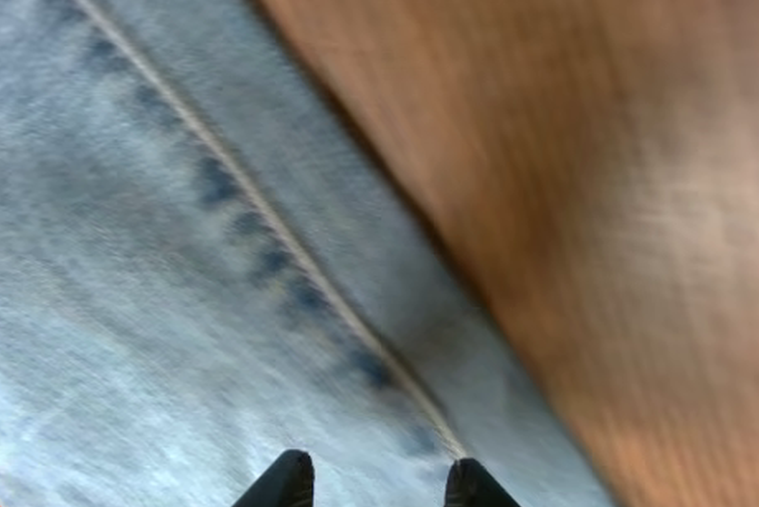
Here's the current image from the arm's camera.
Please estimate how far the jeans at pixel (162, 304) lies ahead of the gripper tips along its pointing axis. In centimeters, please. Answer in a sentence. For the fingertips to be even with the jeans at pixel (162, 304), the arm must advance 3.3 cm.
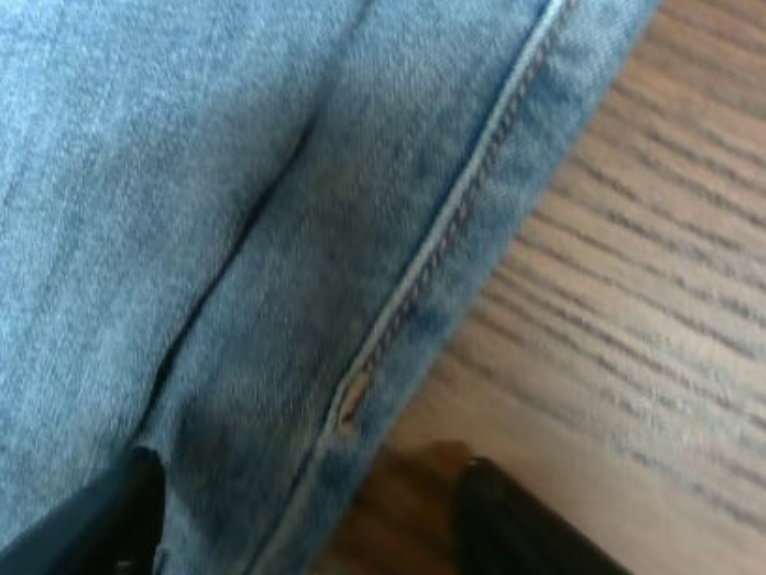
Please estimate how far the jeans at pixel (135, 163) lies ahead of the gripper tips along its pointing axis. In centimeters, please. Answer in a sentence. For the fingertips to be even with the jeans at pixel (135, 163), the arm must advance 3.5 cm.
